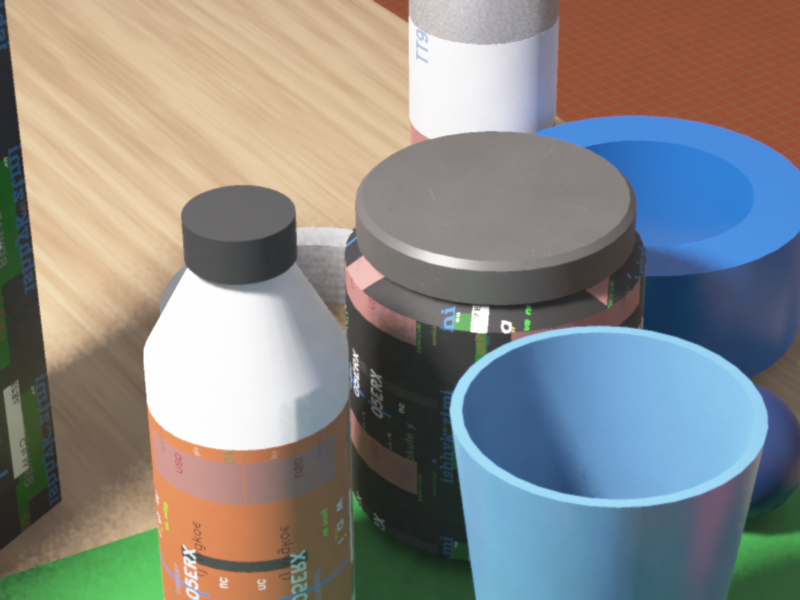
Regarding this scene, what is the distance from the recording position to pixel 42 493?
2.275 feet

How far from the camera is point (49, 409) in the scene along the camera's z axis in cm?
68.4

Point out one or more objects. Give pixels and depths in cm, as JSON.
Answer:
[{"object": "jar", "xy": [466, 291], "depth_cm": 61.8}]

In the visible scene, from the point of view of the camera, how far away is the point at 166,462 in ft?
1.956

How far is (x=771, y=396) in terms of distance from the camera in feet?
2.213

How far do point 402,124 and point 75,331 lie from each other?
19.8 cm

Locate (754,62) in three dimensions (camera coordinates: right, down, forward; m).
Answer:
(0.431, -0.289, 2.680)

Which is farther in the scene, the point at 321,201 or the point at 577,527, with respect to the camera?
the point at 321,201

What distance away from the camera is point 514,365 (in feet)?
1.919

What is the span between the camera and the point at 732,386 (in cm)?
57.2

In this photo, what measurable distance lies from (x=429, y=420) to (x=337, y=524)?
48mm

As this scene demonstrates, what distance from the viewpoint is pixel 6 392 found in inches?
26.09

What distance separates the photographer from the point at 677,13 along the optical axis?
280.3 centimetres

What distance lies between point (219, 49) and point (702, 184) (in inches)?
10.90

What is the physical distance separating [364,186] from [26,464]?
13.8 centimetres

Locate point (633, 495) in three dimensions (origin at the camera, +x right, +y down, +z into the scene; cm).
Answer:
(6.4, 5.4, 60.8)

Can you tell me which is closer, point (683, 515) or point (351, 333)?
point (683, 515)

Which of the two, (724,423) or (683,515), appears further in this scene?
(724,423)
